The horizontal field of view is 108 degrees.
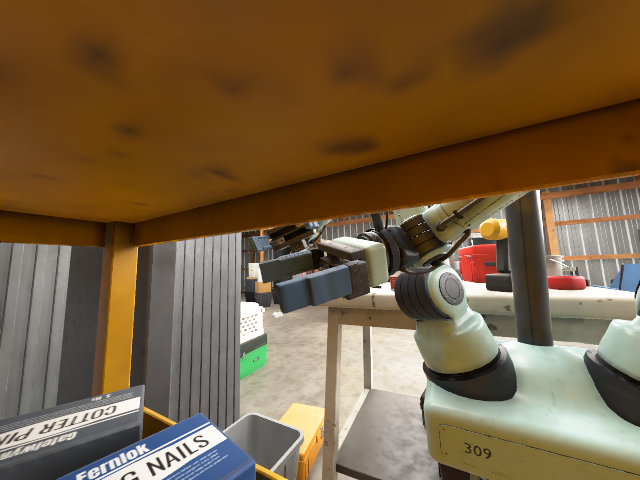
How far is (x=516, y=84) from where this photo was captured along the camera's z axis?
95mm

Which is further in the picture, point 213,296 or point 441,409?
point 213,296

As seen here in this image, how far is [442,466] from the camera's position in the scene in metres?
0.703

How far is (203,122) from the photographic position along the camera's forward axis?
113mm

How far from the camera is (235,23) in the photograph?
0.068m

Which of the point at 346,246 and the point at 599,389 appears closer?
the point at 346,246

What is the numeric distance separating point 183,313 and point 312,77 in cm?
144.0

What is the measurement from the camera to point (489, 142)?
0.133m

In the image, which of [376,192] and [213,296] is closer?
[376,192]

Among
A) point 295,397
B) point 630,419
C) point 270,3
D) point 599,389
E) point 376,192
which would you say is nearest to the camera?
point 270,3

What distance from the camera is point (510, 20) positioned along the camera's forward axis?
7.0 centimetres

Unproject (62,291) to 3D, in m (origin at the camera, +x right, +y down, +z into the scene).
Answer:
(-1.032, 0.206, 0.939)

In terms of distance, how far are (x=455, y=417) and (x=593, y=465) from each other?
0.489ft

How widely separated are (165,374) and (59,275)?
82.8 centimetres

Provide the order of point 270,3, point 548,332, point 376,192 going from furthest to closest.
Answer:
1. point 548,332
2. point 376,192
3. point 270,3

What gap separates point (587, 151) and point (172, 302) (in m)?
0.667

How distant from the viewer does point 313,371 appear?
2.392 meters

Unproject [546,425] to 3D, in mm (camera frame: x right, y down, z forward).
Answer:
(316, 259, 327)

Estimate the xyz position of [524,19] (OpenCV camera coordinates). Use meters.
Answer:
(0.061, -0.066, 0.070)

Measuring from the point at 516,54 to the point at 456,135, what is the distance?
0.051 metres

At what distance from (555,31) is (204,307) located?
1.549m

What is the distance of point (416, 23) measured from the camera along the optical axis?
0.070 meters

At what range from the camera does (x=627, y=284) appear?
287.0 cm
